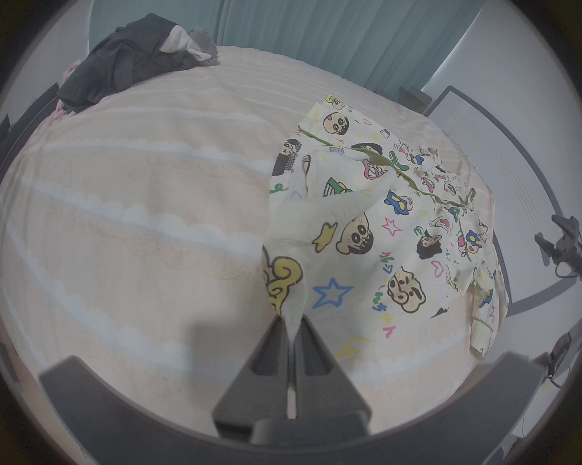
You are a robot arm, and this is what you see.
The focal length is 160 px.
Q: As seen in the photo, which lies farther from the camera: the point at (202, 245) or the point at (400, 129)?
[1] the point at (400, 129)
[2] the point at (202, 245)
A: 1
Q: As seen in the photo, which lies farther from the camera: the point at (241, 261) or the point at (420, 270)?
[1] the point at (420, 270)
[2] the point at (241, 261)
A: 1
Q: As seen in the photo, which lies farther from the camera: the point at (364, 281) or the point at (399, 108)?
[1] the point at (364, 281)
[2] the point at (399, 108)
A: 2
Q: If I'm looking through this camera, how far away is the point at (213, 205)?
[1] 105 millimeters
[2] 696 millimeters
[3] 370 millimeters
[4] 197 millimeters
A: 1
